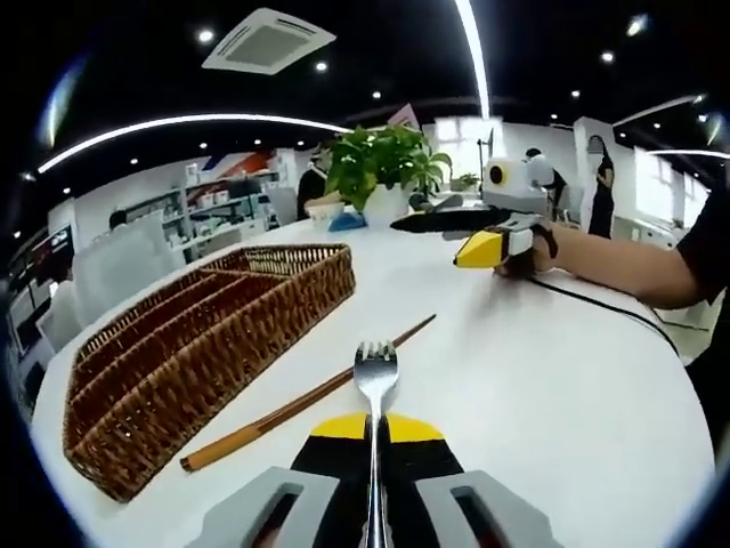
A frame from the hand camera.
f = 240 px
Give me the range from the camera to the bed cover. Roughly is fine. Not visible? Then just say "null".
null
Find a potted green plant. Give the pixel, then the depth in cm. Not visible? Then just say "null".
(382, 171), 57 cm
Point to the brown wicker cutlery tray. Not visible? Then just say "null".
(194, 343)
How far from the camera would you say the steel fork is? Roughly is fine. Not visible? Then just say "null".
The range from the camera to the steel fork is 13 cm.
